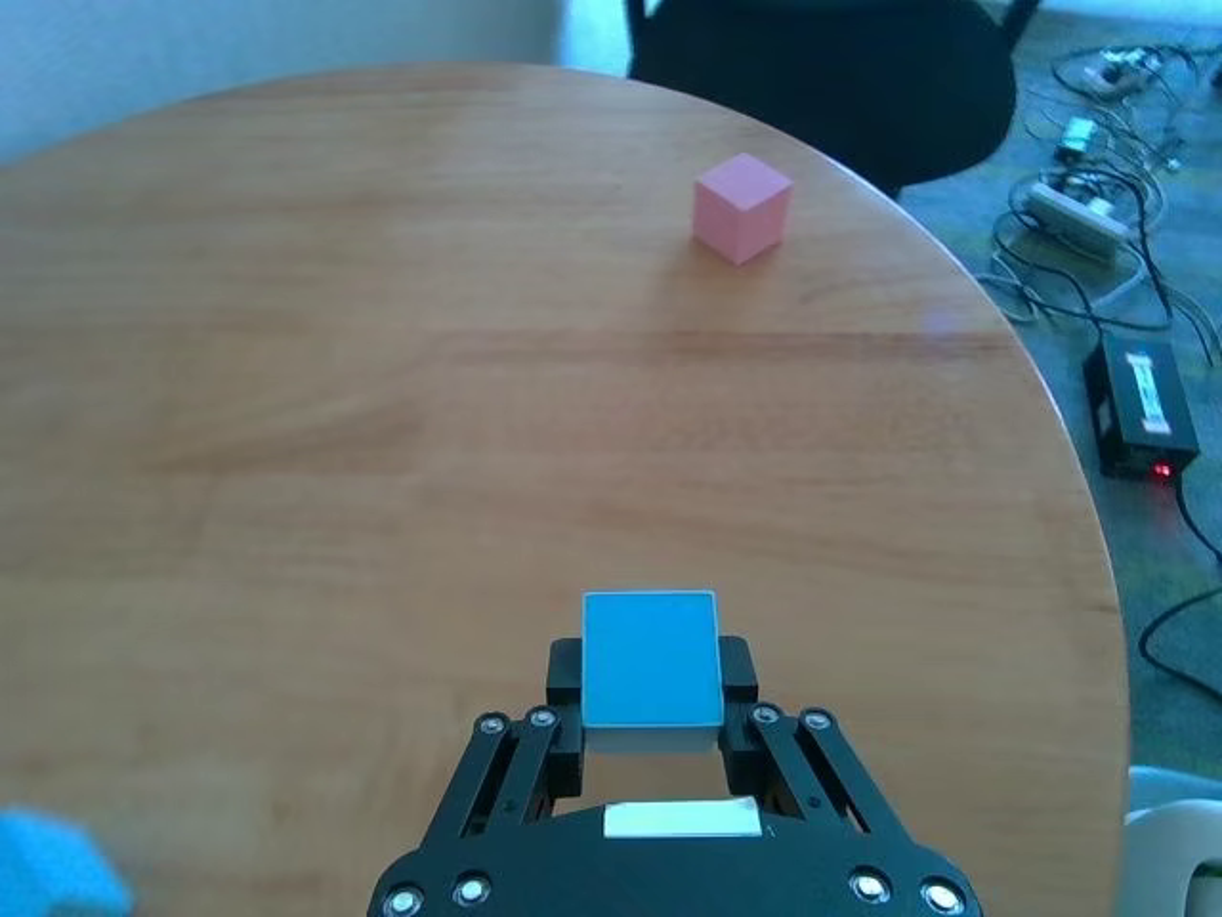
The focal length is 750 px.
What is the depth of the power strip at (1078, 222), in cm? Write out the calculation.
Physical size ≈ 18.7 cm
Opposite edges: (1028, 197), (1122, 244)
Size in the image = √((1122 - 1028)² + (244 - 197)²) = 105 px
Depth = focal length × physical size / size in the image = 750 × 18.7 / 105 = 133.6 cm
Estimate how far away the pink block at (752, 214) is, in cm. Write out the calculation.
Physical size ≈ 4.6 cm
Opposite edges: (699, 179), (782, 235)
Size in the image = √((782 - 699)² + (235 - 179)²) = 100 px
Depth = focal length × physical size / size in the image = 750 × 4.6 / 100 = 34.5 cm
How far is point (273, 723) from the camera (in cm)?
22.7
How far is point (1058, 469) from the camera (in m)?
0.264
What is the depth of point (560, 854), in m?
0.100
